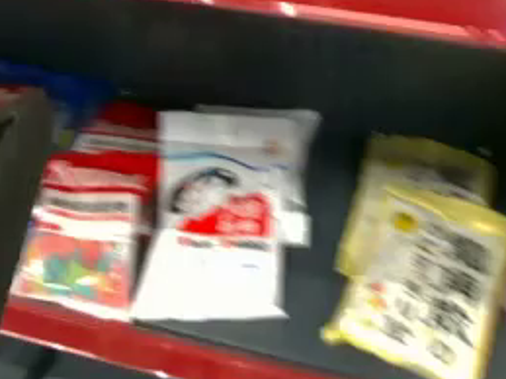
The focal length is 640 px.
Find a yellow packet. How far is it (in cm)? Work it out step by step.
Position in the image: (422, 301)
Opposite edges: (371, 260), (499, 313)
Apparent size = √((499 − 371)² + (313 − 260)²) = 139 px
Actual size ≈ 12.1 cm
Distance = focal length × actual size / apparent size = 640 × 12.1 / 139 = 55.7 cm
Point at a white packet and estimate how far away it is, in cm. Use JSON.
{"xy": [213, 270], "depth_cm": 60.1}
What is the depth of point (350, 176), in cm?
71.3
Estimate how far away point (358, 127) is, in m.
0.737
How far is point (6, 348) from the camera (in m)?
0.977
